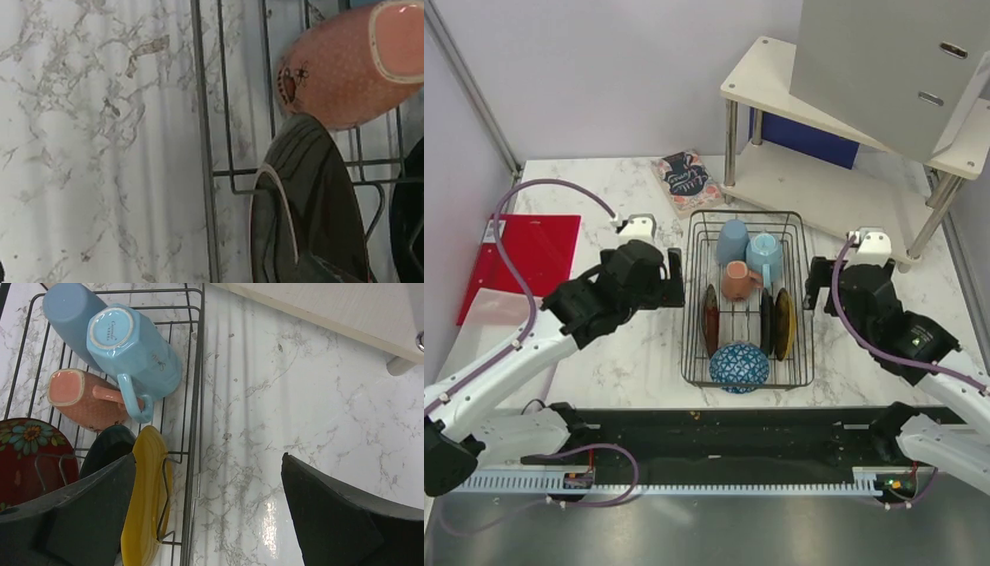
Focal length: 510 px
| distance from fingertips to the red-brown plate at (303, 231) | 4.1 inches. |
